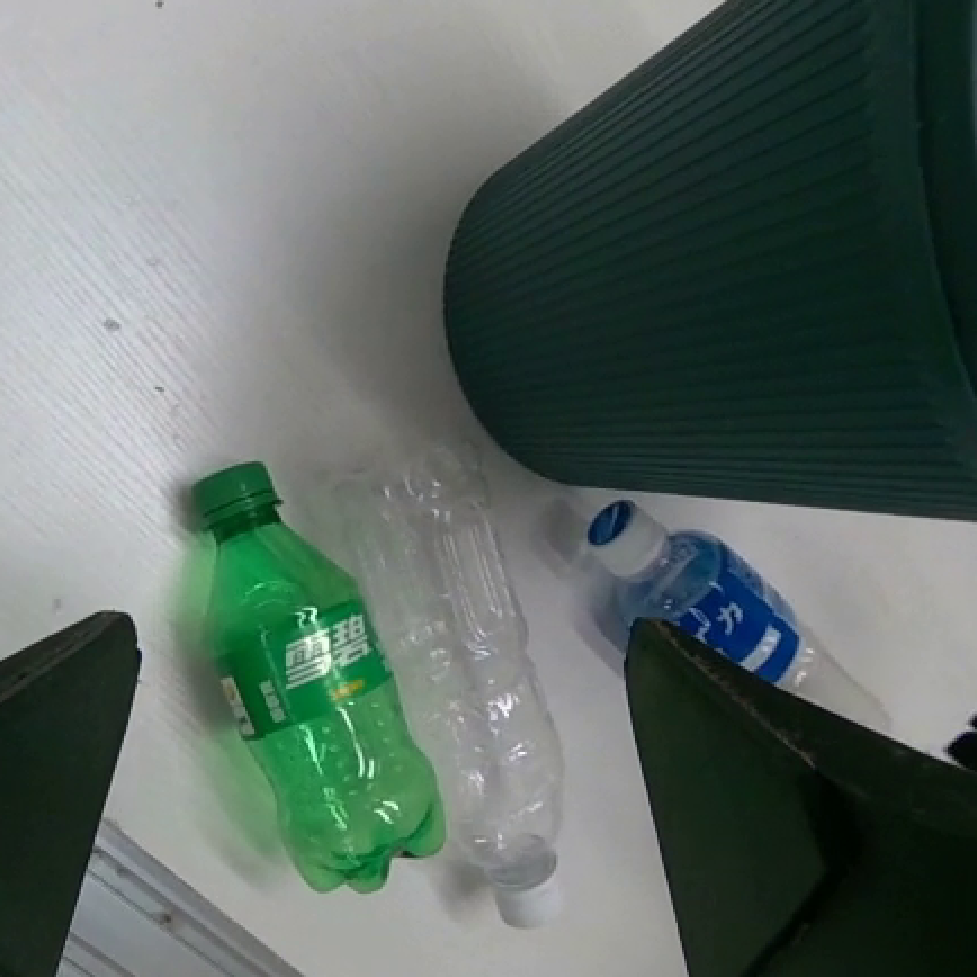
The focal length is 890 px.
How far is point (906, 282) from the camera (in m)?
0.193
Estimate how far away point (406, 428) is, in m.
0.388
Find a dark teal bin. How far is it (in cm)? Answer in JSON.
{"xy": [822, 266], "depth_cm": 21.5}
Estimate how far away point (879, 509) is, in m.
0.270
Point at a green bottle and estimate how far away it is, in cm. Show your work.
Location: (302, 667)
Endpoints: (223, 470), (386, 875)
Size in pixels = sqrt((386 - 223)^2 + (875 - 470)^2) = 437 px
Actual size: about 16.0 cm
Depth = focal length * actual size / size in pixels = 890 * 16.0 / 437 = 32.6 cm
